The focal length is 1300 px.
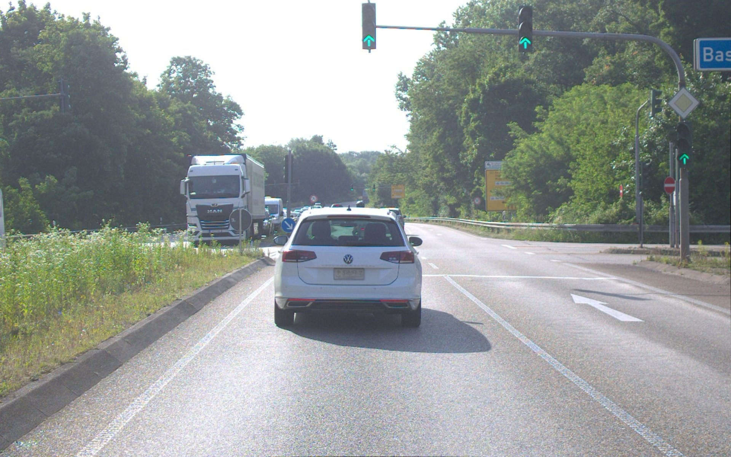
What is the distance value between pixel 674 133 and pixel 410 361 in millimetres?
49324

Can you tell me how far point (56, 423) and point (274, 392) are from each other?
218 centimetres

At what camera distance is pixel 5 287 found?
13.2 m

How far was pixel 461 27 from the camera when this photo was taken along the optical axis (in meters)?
32.2

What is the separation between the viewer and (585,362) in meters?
12.8

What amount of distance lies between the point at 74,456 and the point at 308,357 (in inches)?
208

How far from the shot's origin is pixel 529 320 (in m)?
17.2

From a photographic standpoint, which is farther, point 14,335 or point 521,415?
point 14,335

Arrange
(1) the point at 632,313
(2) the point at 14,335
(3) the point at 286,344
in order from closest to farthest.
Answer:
(2) the point at 14,335
(3) the point at 286,344
(1) the point at 632,313

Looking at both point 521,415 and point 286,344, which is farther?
point 286,344

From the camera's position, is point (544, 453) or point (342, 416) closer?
point (544, 453)

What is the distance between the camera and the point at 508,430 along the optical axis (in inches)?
352

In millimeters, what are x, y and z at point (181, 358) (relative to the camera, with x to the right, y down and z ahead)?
(-1779, 1305, 12772)

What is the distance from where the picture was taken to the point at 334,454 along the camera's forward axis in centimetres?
794

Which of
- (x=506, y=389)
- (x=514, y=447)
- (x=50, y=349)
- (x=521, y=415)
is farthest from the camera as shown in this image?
(x=50, y=349)

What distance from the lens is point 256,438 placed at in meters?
8.57

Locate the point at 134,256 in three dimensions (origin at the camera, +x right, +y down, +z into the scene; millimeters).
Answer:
(-3585, 510, 20446)

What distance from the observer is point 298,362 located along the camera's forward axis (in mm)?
12528

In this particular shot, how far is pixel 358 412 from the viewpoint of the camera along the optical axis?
9.58m

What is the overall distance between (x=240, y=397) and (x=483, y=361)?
129 inches

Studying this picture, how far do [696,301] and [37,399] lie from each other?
46.9 ft

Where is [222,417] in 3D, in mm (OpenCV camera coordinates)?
(-1010, 1383, 9401)

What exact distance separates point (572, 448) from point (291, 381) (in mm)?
3413
